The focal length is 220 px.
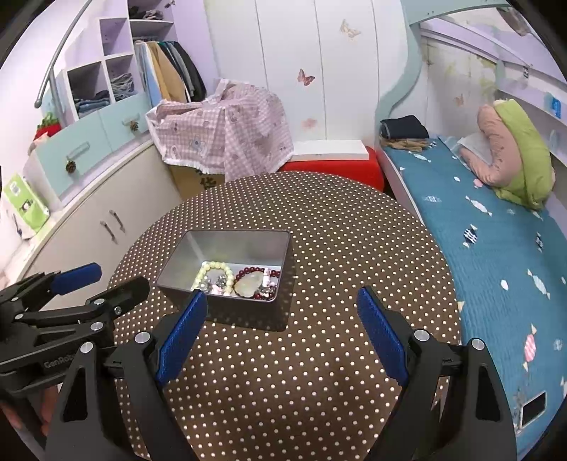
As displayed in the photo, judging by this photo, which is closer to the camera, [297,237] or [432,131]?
[297,237]

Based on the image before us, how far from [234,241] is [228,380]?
0.172m

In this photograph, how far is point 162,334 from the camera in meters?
0.074

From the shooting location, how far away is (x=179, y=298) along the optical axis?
0.737 ft

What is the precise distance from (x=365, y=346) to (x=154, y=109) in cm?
123.8

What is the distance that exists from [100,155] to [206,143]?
54.0 cm

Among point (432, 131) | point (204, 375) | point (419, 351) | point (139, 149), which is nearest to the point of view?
point (419, 351)

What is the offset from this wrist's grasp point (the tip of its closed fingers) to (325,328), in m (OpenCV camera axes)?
(0.050, 0.067, 0.097)

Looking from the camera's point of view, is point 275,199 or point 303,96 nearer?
point 275,199

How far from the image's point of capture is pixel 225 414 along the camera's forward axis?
0.539ft

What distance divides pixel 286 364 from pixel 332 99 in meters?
1.638

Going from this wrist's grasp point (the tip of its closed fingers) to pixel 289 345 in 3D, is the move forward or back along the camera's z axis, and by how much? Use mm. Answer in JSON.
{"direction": "forward", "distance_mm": 89}

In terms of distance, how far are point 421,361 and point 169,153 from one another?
3.974ft

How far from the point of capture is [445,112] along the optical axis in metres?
1.115

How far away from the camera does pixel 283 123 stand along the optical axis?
1.355 m

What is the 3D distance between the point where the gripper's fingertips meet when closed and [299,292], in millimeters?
145

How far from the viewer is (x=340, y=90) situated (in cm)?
127.2

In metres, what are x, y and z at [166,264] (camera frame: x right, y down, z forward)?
(-0.137, 0.035, 0.241)

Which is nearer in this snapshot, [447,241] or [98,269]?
[98,269]

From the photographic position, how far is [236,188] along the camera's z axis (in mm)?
488

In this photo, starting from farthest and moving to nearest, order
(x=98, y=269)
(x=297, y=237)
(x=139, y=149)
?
(x=139, y=149) → (x=297, y=237) → (x=98, y=269)

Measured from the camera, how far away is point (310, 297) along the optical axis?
260mm

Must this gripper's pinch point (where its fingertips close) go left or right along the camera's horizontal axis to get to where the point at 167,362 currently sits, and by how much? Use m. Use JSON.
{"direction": "left", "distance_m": 0.042}

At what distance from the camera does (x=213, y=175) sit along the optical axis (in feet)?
3.566

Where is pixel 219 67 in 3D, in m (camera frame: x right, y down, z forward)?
(-0.442, -1.250, 1.224)

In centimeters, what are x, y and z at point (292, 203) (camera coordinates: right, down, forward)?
(2.5, -6.3, 41.2)

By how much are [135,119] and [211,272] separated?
1.122 m
